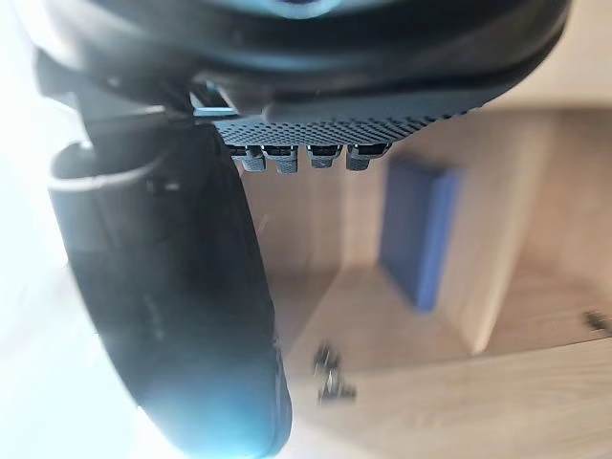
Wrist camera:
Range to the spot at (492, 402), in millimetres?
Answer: About 414 millimetres.
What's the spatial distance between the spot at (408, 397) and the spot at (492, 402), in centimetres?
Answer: I'd say 12.0 centimetres.
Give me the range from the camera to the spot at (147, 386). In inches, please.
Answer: I'd estimate 2.4 inches.
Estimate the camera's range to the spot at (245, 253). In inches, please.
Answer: Roughly 2.4 inches.
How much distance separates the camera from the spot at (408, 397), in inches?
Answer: That's 16.4 inches.
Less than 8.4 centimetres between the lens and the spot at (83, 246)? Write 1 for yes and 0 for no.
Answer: 1
